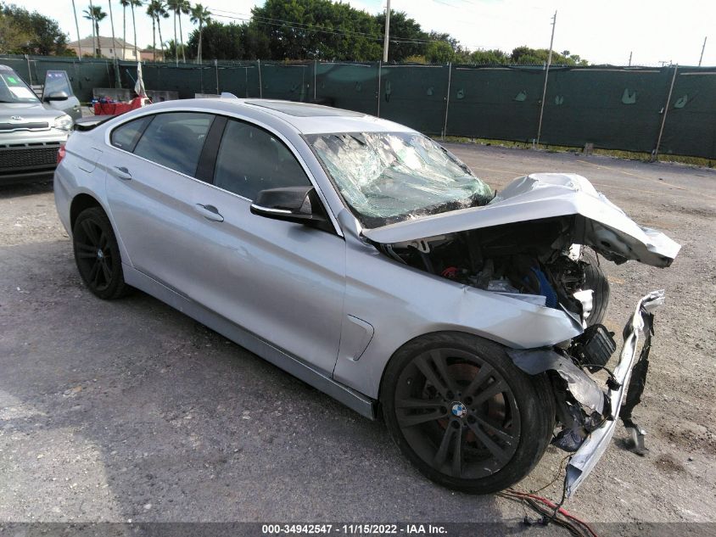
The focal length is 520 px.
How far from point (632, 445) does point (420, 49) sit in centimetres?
8337

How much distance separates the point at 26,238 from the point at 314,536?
5.15 metres

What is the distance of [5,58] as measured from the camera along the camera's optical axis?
79.3 feet

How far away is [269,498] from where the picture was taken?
2.34 m

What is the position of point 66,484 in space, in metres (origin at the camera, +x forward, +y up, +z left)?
(2.36, -0.98, 1.31)

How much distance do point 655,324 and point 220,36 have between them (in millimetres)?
79753

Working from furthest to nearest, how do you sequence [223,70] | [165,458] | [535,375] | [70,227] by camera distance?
[223,70] → [70,227] → [165,458] → [535,375]

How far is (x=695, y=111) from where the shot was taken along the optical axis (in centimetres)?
1346

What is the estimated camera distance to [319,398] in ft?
10.2

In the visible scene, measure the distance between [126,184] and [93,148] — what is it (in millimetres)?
671

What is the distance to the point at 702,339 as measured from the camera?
4.05m

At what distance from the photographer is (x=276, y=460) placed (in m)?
2.59

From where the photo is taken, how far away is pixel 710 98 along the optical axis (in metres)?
13.2

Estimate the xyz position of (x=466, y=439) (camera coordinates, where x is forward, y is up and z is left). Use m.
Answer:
(2.39, -0.78, -0.49)

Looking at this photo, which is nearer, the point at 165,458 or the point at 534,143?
the point at 165,458

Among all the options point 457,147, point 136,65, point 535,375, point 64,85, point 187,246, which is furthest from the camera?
point 136,65

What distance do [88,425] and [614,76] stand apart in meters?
15.6

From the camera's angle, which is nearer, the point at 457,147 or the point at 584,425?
the point at 584,425

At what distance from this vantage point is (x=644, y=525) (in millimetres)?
2304

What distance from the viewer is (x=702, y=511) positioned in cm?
239

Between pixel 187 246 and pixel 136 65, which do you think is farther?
pixel 136 65

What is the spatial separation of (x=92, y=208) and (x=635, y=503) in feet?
13.3

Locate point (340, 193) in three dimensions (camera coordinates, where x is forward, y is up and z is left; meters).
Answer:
(2.78, 0.40, 0.09)
